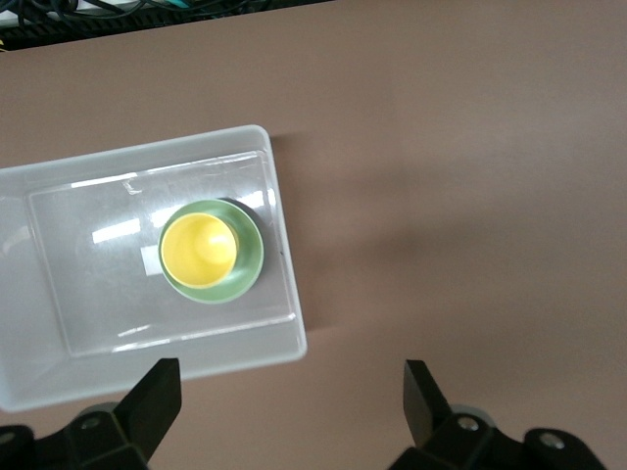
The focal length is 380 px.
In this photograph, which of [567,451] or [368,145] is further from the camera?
[368,145]

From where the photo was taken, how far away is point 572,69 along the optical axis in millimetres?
472

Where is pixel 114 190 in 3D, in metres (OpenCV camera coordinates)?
(-0.247, -0.060, 0.461)

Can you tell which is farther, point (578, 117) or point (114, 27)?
point (578, 117)

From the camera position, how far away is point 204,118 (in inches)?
18.05

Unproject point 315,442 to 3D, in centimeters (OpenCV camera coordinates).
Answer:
(-0.1, 27.3, 50.7)

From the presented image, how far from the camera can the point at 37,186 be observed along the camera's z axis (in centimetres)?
44.7

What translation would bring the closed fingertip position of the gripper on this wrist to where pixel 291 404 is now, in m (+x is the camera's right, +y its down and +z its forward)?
(-0.023, 0.157, 0.336)

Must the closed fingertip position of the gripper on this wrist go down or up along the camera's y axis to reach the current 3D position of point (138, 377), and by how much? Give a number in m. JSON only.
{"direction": "down", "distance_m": 0.088}

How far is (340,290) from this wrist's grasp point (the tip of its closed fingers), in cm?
32.6

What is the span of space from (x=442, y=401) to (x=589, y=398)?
1.805ft

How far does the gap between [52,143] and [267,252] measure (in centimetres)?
29.0

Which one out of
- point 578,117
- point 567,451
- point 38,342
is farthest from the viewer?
point 578,117

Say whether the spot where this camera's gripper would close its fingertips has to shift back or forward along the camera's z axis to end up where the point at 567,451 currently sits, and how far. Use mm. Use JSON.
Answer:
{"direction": "back", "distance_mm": 73}

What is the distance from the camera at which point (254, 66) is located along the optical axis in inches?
17.91

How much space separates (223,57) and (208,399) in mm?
433

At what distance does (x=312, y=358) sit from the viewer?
495 mm

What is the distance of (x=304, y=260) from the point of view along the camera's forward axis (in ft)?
1.581

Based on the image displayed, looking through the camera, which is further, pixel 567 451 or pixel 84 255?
pixel 84 255

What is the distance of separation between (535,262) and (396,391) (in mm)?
250

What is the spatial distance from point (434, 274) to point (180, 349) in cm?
33.4

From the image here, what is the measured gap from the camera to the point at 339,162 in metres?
0.471

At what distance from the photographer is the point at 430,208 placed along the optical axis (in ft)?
1.579

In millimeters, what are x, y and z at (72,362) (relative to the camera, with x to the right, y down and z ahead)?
(-307, 155, 473)

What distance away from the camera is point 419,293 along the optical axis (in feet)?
1.615

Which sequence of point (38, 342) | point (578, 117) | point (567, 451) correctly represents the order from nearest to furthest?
point (567, 451), point (38, 342), point (578, 117)

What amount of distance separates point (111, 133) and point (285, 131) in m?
0.210
